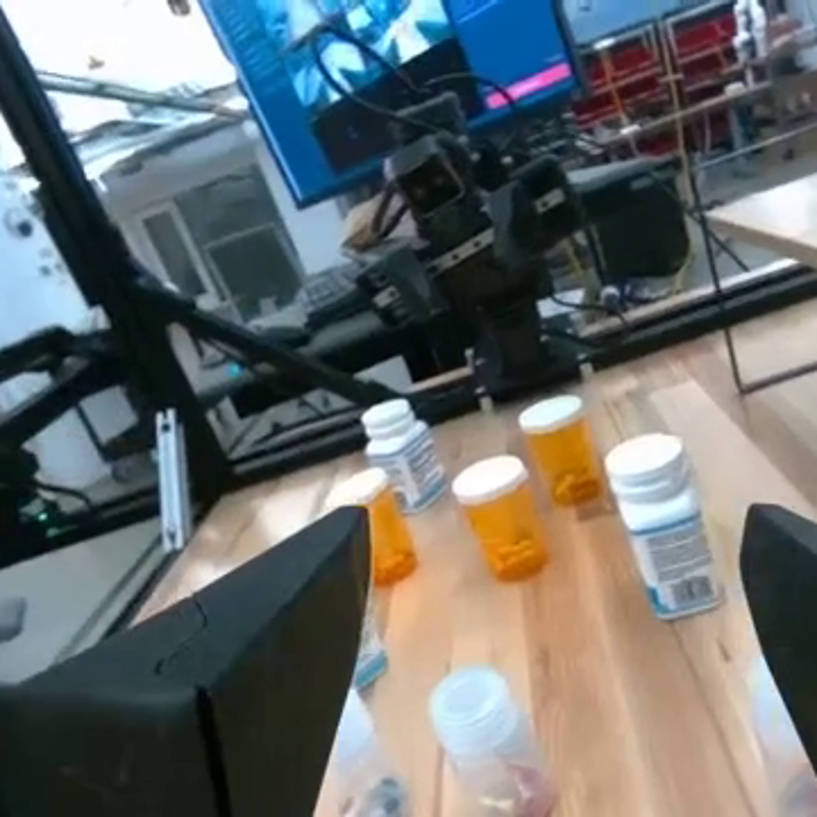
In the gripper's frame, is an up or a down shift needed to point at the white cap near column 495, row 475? down
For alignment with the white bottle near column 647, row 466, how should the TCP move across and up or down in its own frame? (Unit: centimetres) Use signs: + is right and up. 6.5, -8.8
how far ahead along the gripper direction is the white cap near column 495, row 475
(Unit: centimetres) 30.6
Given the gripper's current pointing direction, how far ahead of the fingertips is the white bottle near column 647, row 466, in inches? 8.8
